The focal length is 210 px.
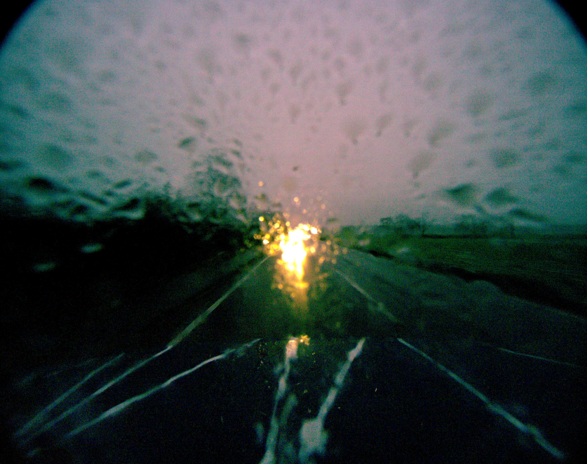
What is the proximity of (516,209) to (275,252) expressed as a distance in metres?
15.8

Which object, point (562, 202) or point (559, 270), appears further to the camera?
point (559, 270)

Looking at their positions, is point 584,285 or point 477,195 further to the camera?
point 584,285

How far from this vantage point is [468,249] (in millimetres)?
31224

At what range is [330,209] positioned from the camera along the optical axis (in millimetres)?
2385

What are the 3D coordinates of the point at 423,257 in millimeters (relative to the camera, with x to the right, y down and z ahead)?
(12855, 2367, 20622)

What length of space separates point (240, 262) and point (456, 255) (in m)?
24.5

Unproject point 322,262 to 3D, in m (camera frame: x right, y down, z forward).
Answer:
(1.51, 1.52, 11.06)

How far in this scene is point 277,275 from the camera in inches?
320

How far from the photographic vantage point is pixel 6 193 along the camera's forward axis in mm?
23512

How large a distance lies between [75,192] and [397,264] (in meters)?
37.5

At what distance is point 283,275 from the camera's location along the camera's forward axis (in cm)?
786

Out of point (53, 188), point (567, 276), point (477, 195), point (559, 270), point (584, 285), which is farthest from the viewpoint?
point (53, 188)

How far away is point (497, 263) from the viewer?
1730 cm

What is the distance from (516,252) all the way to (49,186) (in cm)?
5858

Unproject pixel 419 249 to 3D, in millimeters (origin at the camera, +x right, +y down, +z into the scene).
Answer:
(18678, 2283, 30736)

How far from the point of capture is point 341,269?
913 cm

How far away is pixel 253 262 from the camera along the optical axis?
12.8 metres

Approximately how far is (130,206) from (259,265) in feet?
20.6

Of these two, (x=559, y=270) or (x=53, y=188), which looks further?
(x=53, y=188)

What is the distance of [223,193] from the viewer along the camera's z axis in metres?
27.8

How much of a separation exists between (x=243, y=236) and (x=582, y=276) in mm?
27594

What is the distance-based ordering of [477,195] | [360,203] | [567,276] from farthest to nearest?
[567,276]
[360,203]
[477,195]
